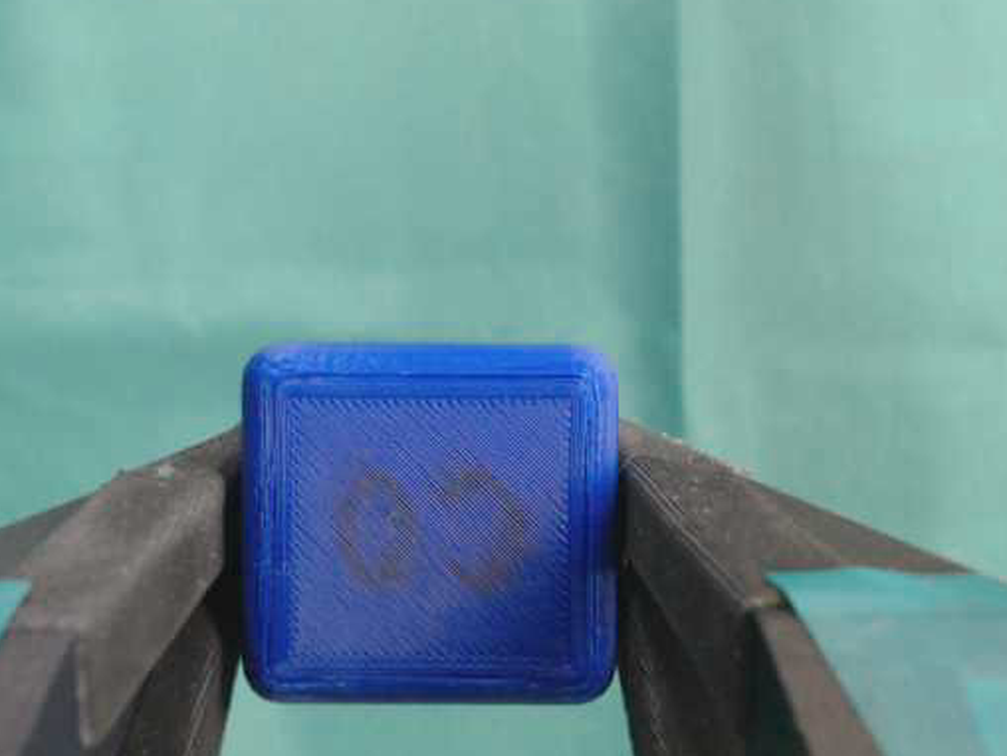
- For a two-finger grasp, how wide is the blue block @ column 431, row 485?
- Best guess: 3.9 cm.
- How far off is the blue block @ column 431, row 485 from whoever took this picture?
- Roughly 13.4 cm.
